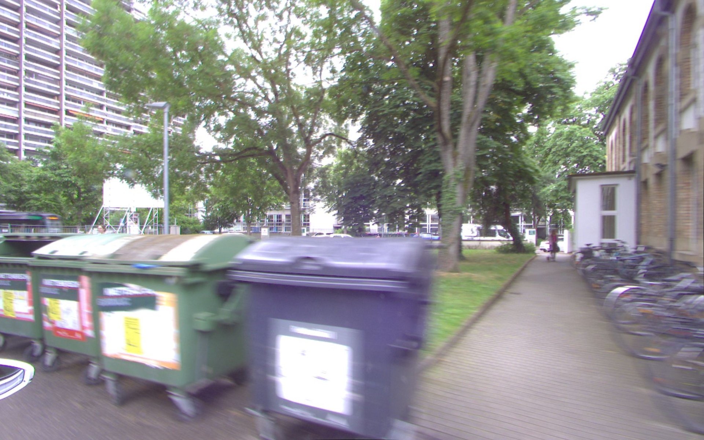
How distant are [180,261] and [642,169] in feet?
52.9

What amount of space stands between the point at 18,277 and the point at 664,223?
52.0 feet

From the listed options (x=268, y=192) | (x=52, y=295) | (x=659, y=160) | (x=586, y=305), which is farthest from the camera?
(x=268, y=192)

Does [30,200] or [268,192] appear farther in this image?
[30,200]

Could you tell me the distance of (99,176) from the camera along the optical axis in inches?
518

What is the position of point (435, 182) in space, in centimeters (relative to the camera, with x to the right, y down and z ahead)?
(342, -175, 1490)

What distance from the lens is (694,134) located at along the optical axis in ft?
27.2

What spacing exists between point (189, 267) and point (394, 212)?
49.0ft

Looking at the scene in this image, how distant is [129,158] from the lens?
45.3 ft

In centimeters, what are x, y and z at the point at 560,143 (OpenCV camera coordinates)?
(1771, -684, 3064)

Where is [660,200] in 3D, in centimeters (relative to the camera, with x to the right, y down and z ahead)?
(997, -80, 1164)

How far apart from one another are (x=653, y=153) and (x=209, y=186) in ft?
65.2

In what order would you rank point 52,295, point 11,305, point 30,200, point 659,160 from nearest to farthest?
point 52,295
point 11,305
point 659,160
point 30,200

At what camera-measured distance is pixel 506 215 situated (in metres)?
23.2

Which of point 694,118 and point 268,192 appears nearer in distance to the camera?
point 694,118

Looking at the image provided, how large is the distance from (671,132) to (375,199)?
13653mm

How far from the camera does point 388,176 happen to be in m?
18.8

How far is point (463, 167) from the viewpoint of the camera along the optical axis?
1064cm

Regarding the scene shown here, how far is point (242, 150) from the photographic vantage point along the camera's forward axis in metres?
15.7

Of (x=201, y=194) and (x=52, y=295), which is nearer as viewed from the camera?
(x=52, y=295)

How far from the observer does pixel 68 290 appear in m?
3.62

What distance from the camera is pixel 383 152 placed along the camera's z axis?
1691cm

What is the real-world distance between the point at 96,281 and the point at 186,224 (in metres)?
56.6
